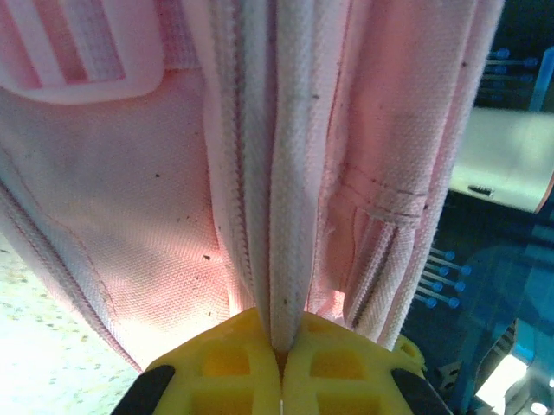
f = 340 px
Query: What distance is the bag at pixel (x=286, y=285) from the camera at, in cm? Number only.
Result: 7.0
